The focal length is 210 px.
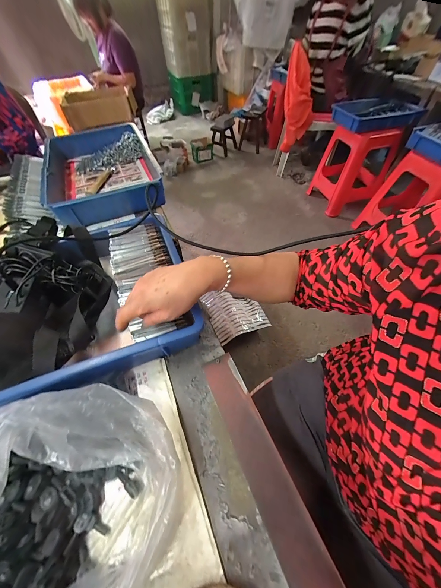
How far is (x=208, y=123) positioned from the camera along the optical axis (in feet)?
7.671

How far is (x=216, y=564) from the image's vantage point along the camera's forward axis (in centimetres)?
22.1

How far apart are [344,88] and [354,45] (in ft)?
1.851

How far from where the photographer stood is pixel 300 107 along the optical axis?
1516 millimetres

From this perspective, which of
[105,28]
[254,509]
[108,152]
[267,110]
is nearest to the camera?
[254,509]

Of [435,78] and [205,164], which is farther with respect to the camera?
[205,164]

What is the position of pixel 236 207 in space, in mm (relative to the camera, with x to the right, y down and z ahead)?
(118, -641, 1587)

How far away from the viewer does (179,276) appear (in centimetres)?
26.0

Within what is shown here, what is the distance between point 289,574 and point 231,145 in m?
2.533

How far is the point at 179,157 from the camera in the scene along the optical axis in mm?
1726

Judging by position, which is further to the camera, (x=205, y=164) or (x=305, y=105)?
(x=205, y=164)

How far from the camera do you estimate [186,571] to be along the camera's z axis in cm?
21.8

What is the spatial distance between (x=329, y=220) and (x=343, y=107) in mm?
640

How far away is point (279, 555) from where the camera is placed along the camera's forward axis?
0.726ft

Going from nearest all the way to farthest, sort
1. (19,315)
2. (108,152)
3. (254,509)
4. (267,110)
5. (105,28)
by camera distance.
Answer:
1. (254,509)
2. (19,315)
3. (108,152)
4. (105,28)
5. (267,110)

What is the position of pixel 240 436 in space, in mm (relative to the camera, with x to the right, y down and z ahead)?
(26, 187, 280)

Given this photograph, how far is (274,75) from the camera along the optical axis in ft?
6.603

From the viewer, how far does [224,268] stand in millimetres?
281

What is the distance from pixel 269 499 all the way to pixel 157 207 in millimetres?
620

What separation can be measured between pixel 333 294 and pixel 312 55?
2117 mm

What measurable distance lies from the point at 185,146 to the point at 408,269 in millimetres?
2193

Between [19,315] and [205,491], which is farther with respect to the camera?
[19,315]

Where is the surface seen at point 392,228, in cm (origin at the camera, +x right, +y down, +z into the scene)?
(17.2, -6.6, 21.3)
